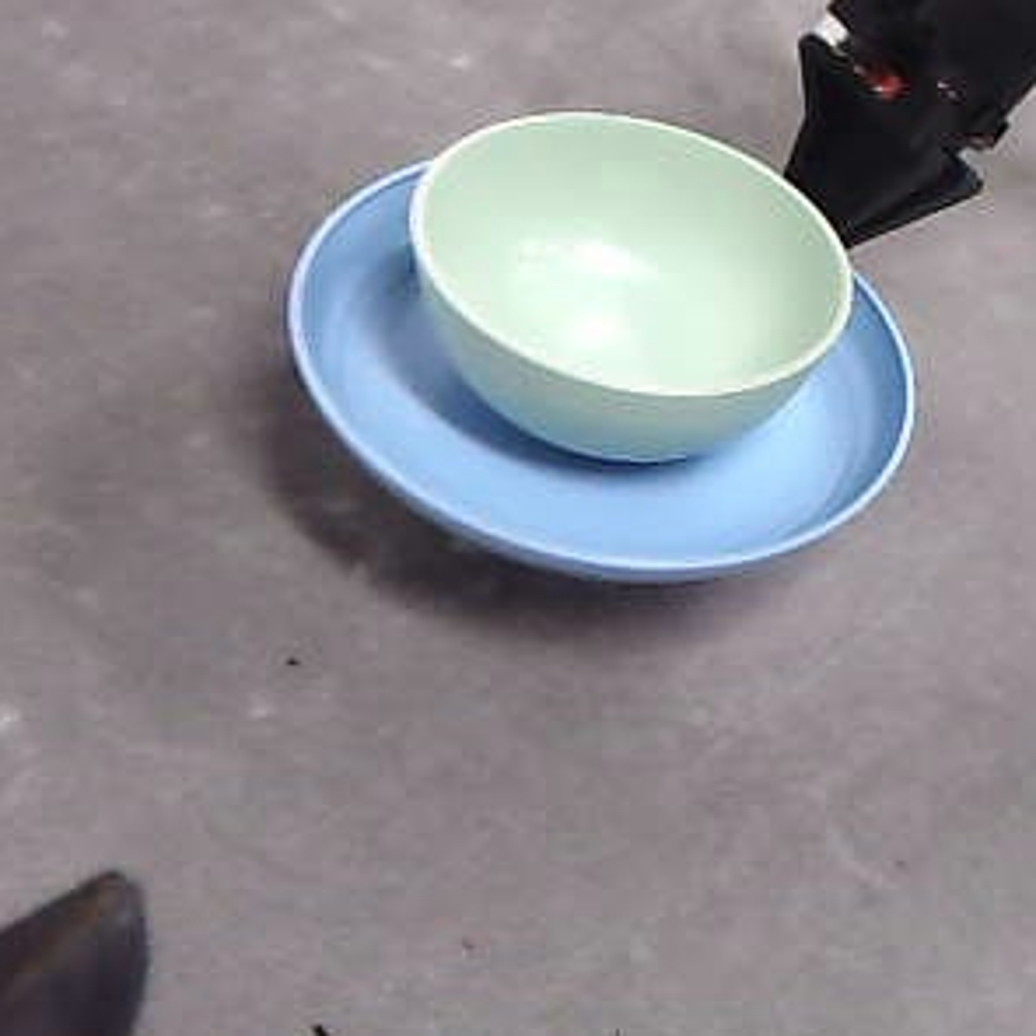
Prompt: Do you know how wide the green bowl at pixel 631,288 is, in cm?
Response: 13.8 cm.

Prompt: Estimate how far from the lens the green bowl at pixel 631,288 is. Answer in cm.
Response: 56.2 cm.

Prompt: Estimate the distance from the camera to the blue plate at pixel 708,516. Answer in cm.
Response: 52.2 cm.

